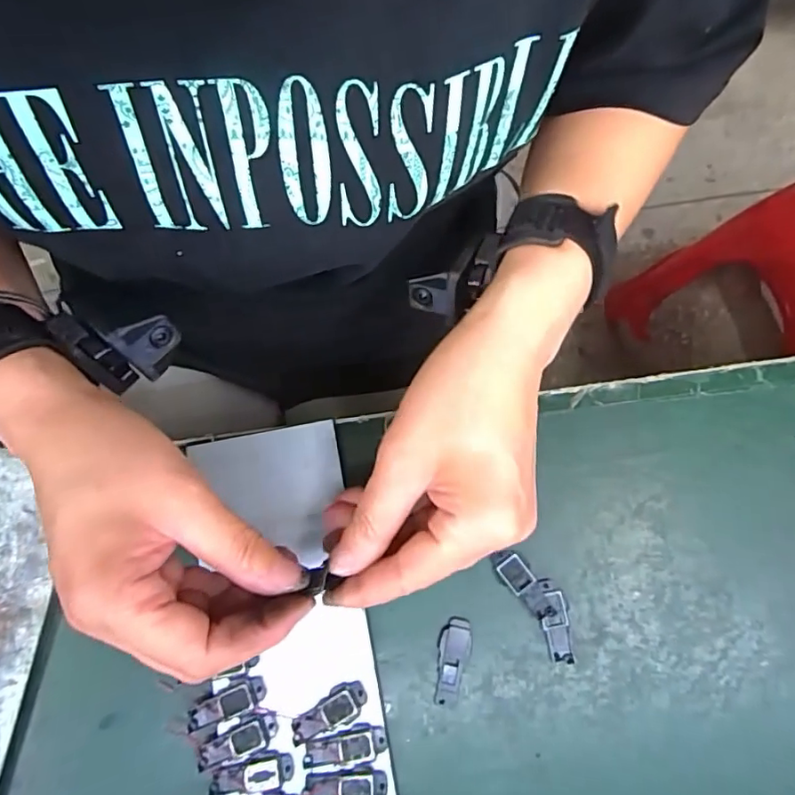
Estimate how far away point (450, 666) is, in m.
0.275
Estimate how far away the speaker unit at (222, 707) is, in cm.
26.7
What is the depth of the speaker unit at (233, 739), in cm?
26.3
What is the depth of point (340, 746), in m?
0.260
